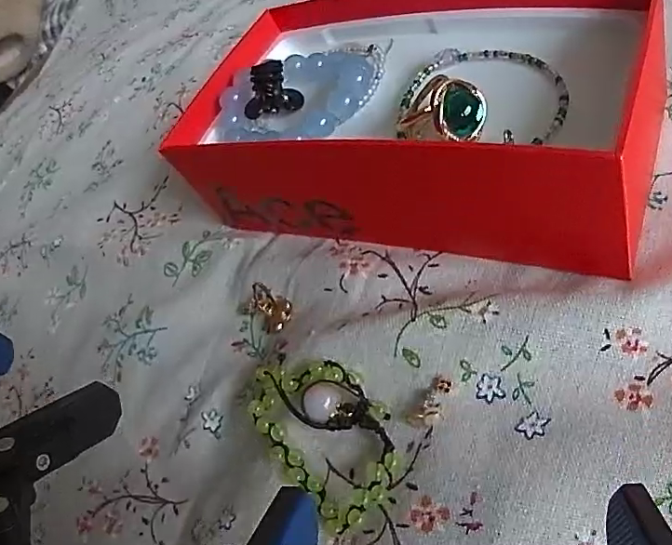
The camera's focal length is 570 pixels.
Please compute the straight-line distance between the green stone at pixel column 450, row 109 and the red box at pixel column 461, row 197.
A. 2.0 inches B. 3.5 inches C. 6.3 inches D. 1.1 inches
D
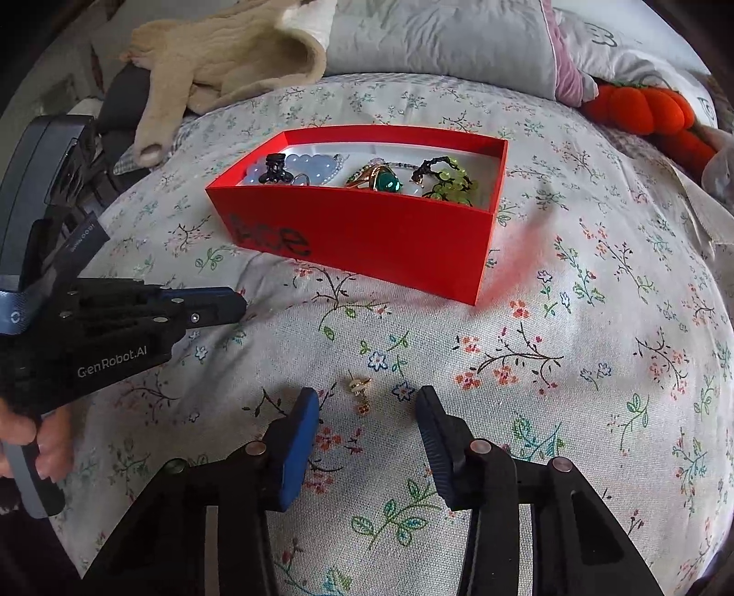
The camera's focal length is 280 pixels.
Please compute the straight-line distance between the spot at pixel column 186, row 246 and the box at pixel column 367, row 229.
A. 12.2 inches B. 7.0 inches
B
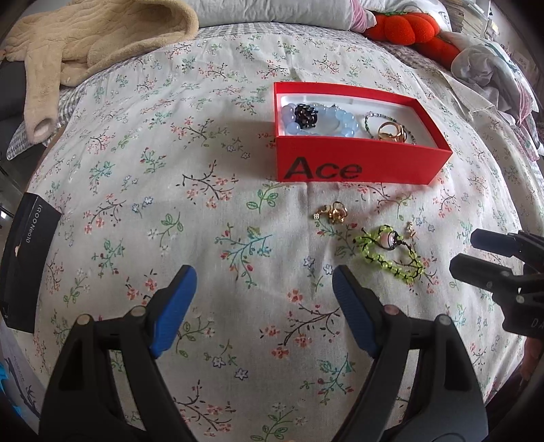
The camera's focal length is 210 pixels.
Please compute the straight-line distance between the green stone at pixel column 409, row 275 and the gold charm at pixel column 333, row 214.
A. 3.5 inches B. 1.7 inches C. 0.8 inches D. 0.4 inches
A
